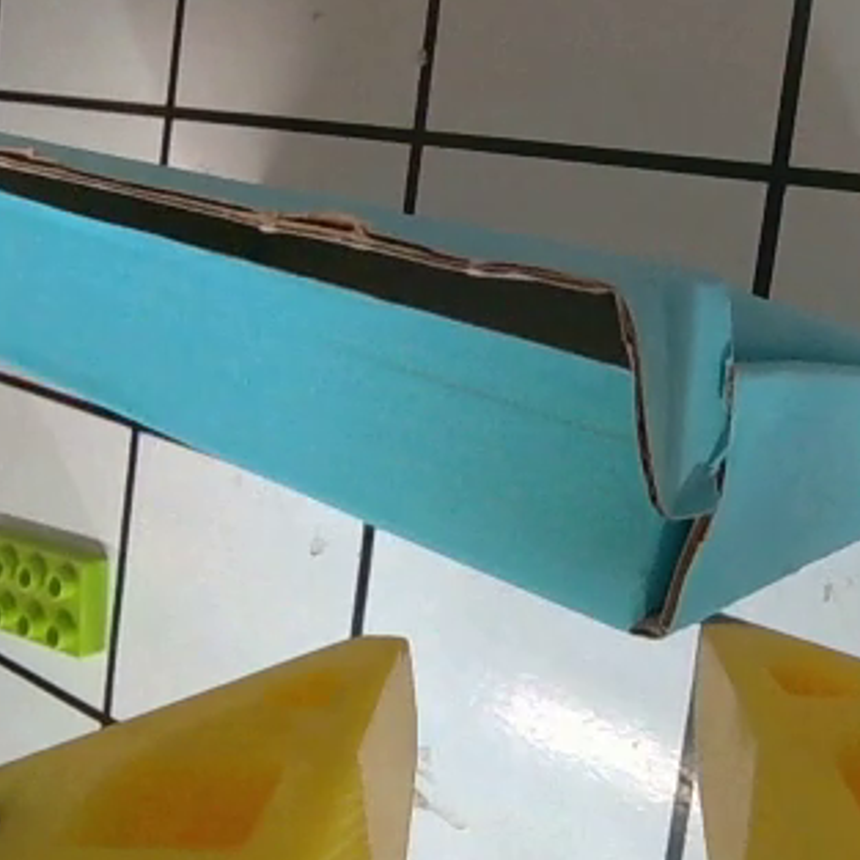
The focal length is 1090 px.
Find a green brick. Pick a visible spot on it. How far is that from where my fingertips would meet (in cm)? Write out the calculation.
Where the fingertips would meet: at (550, 689), depth ≈ 9.3 cm
Green brick: at (37, 586), depth ≈ 35.6 cm
Forward = object depth - fingertip depth = 35.6 - 9.3 = 26.3 cm
Right of the fingertips ≈ -16.4 cm
Down from the fingertips ≈ 6.4 cm
Total distance = sqrt(forward^2 + right^2 + down^2) = sqrt(26.3^2 + (-16.4)^2 + 6.4^2) = 31.6 cm
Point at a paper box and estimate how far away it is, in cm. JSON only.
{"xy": [633, 440], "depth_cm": 11.0}
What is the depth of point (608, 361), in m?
0.11
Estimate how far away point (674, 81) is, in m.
0.25
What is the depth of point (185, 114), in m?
0.34
